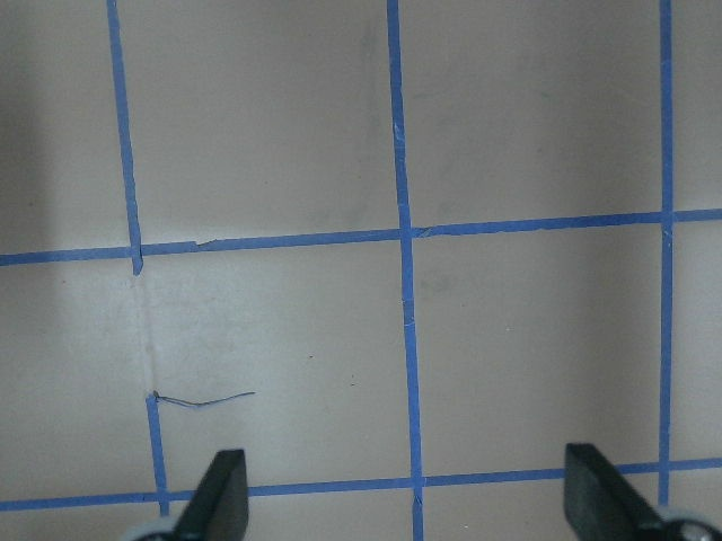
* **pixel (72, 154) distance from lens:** 46.8 centimetres
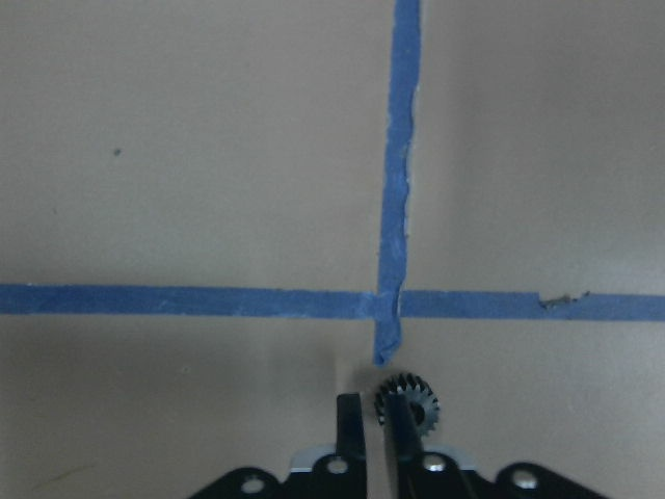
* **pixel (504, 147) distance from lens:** 16.7 centimetres
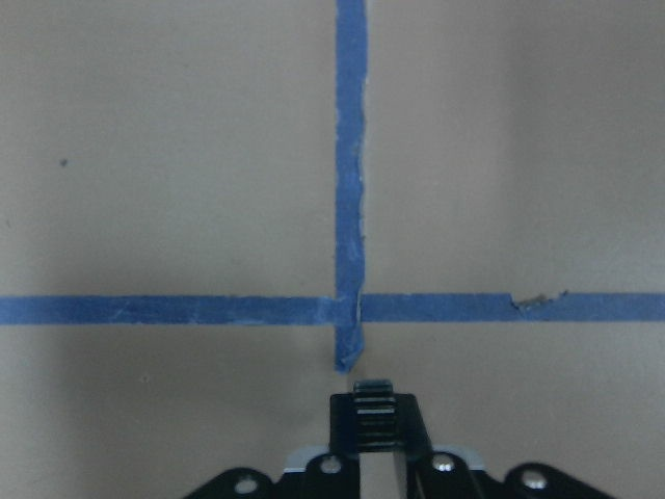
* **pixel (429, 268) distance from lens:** 16.2 centimetres
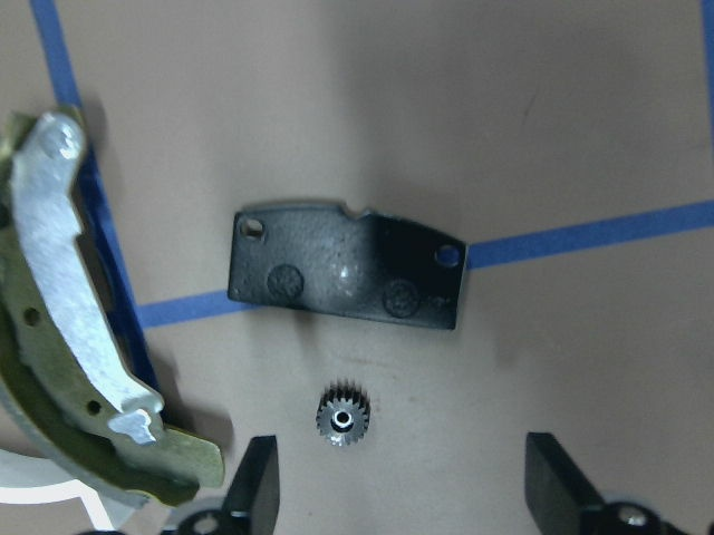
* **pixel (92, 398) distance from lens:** 19.7 centimetres
